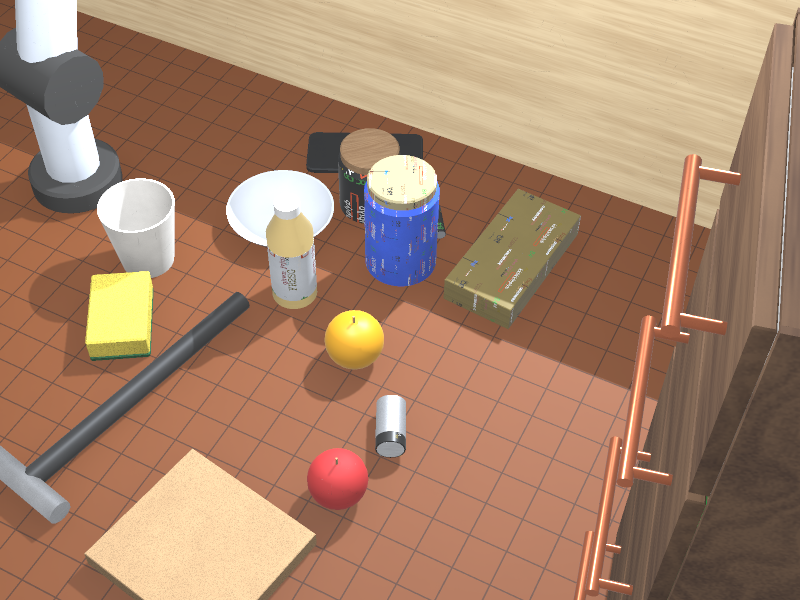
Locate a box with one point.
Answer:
(201,539)

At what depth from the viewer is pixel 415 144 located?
5.160 ft

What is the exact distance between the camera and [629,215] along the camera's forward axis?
4.923ft

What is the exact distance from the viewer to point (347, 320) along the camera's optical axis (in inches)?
51.21

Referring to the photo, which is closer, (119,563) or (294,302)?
(119,563)

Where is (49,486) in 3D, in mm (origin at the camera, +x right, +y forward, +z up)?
(-366, 1207, -195)

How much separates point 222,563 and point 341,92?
859 mm

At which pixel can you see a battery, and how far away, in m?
[390,426], 1.243 m

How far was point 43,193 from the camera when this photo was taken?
57.92 inches

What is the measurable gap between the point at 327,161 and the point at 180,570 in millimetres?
620

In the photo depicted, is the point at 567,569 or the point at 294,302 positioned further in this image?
the point at 294,302

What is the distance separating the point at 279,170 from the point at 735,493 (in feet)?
3.19

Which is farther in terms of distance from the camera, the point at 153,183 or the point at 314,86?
the point at 314,86

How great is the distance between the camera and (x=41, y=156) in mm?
1510

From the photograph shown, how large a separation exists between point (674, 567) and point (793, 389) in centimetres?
20.9

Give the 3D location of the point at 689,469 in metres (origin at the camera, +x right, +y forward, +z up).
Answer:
(0.173, 0.689, -0.101)

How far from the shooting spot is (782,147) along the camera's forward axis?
635mm

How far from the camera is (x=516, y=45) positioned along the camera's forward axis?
5.103ft

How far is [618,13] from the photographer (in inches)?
56.93
